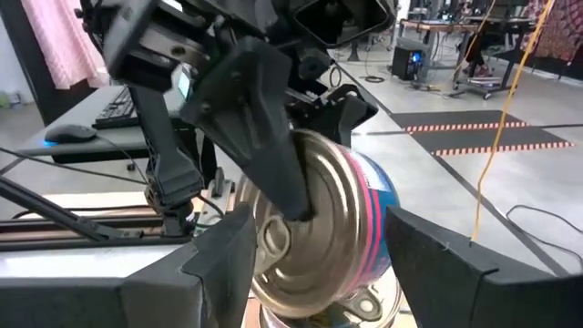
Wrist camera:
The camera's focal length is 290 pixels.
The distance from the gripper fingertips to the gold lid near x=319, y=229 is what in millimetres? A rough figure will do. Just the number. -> 27
